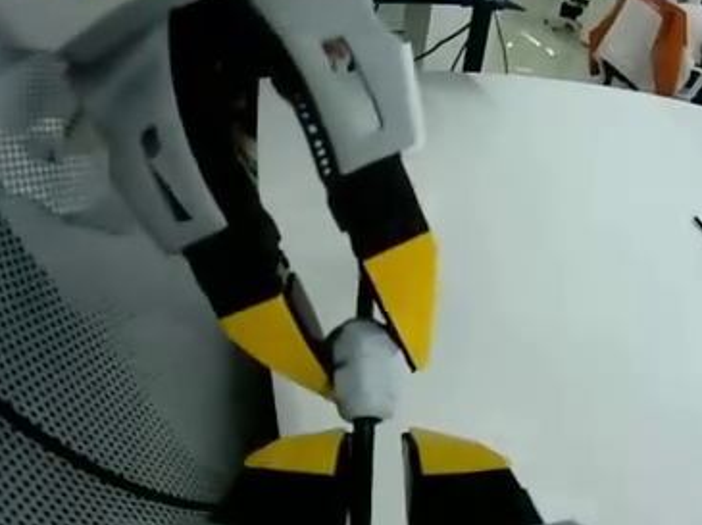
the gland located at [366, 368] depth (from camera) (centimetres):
11.8
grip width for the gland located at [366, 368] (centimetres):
2.4
